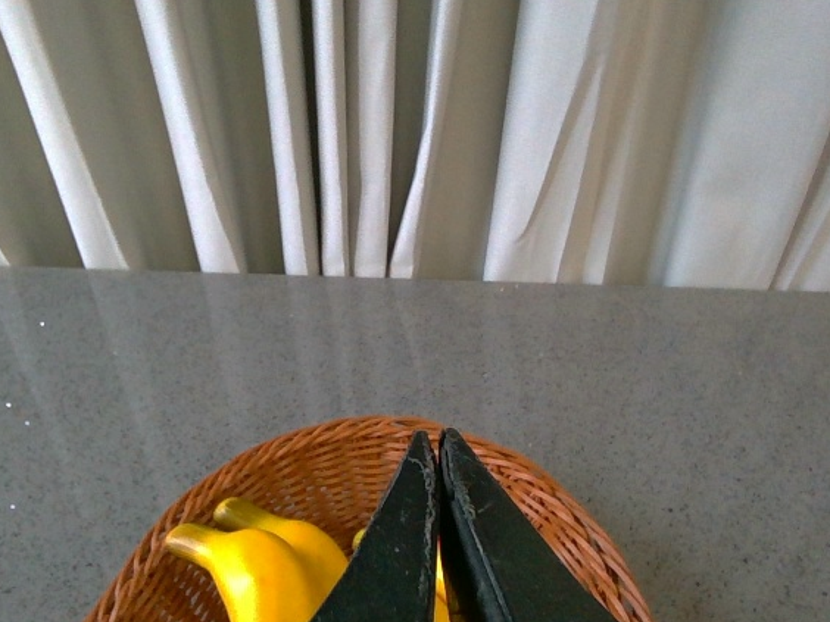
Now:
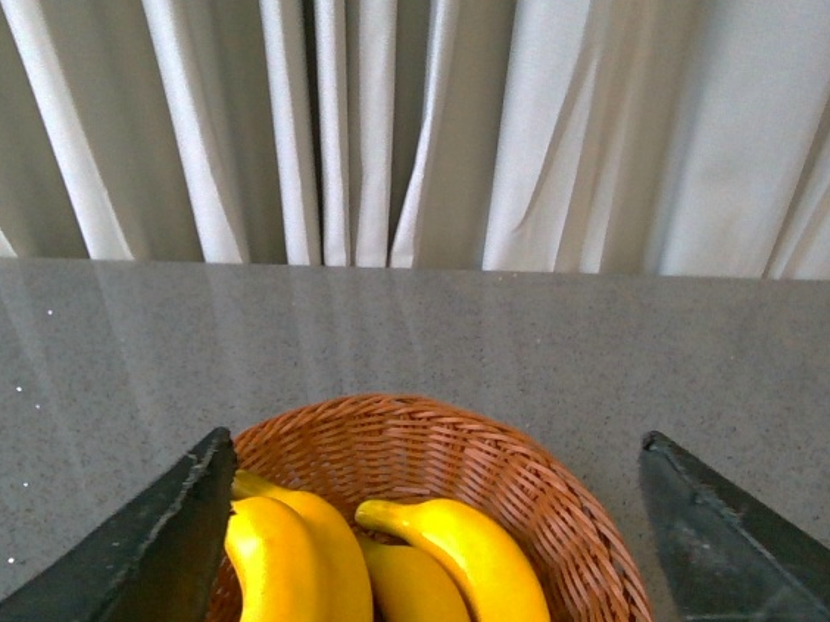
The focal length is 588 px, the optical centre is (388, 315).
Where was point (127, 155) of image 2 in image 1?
[121, 162]
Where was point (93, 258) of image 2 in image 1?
[87, 267]
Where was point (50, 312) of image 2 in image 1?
[43, 323]
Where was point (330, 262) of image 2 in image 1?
[328, 272]
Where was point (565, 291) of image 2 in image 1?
[568, 303]
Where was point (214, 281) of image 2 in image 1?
[210, 291]
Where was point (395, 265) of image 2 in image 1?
[394, 275]
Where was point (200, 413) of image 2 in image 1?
[194, 431]
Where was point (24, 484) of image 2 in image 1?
[11, 506]
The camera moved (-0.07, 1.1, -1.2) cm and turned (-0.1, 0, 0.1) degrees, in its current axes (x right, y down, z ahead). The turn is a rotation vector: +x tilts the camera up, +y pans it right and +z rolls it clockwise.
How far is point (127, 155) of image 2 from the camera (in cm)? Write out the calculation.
In image 1: (121, 162)
Lens distortion: small
Without the rotation = (121, 162) rotated by (0.1, 0, -0.1) degrees = (121, 161)
Shift in x = 121 − 127 = -6 px, too small to triangulate
Depth ≈ 60.9 cm
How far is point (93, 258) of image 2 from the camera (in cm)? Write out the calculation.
In image 1: (87, 267)
Lens distortion: small
Without the rotation = (87, 267) rotated by (0.1, 0, -0.1) degrees = (87, 266)
Shift in y = 266 − 258 = 8 px, too small to triangulate
Depth ≈ 65.5 cm
